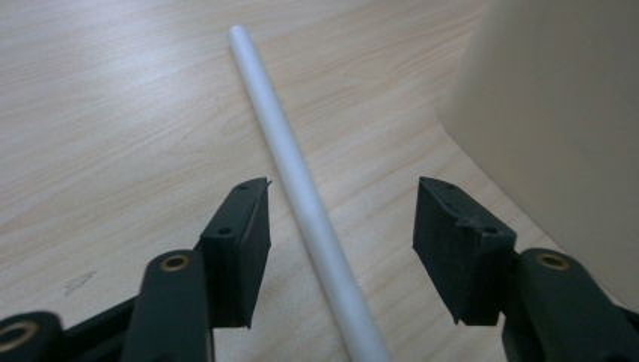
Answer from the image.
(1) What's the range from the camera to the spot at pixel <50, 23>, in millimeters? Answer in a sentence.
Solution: Along the camera's viewing axis, the spot at pixel <50, 23> is 192 millimeters out.
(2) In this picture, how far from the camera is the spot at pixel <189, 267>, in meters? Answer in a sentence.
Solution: Relative to the camera, the spot at pixel <189, 267> sits at a depth of 0.065 meters.
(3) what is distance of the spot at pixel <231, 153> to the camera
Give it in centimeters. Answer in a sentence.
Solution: The spot at pixel <231, 153> lies at roughly 15.4 centimeters from the camera.
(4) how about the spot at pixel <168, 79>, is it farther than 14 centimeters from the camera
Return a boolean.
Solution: true
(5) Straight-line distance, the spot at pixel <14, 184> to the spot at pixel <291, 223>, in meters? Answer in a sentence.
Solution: Measured point to point, the spot at pixel <14, 184> and the spot at pixel <291, 223> are 0.121 meters apart.
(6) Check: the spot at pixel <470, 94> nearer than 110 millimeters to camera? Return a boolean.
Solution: false
